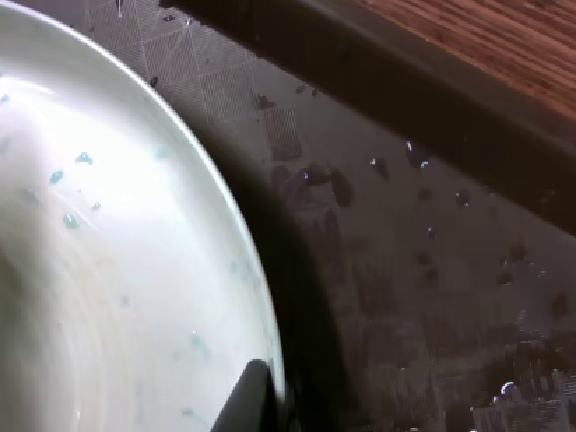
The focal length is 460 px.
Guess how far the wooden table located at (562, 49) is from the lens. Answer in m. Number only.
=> 0.100
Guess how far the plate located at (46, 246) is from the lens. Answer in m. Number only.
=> 0.109
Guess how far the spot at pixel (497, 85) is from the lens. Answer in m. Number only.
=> 0.099
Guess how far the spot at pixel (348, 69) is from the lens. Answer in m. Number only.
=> 0.100
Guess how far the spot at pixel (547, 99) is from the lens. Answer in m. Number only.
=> 0.100
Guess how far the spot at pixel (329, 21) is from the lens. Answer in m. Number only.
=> 0.097
